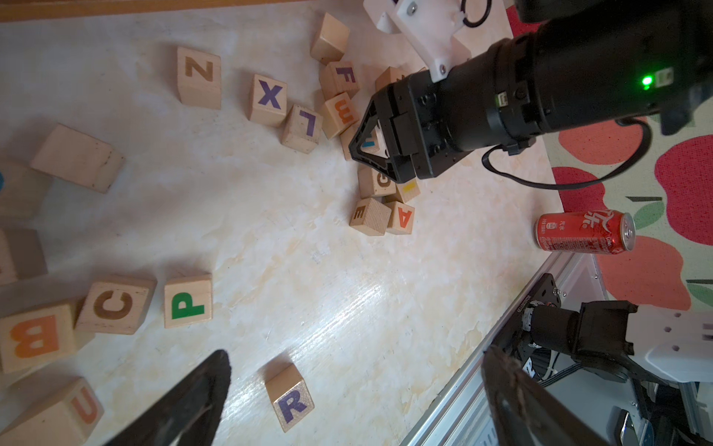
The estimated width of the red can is 6.0 cm.
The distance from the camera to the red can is 38.1 cm.
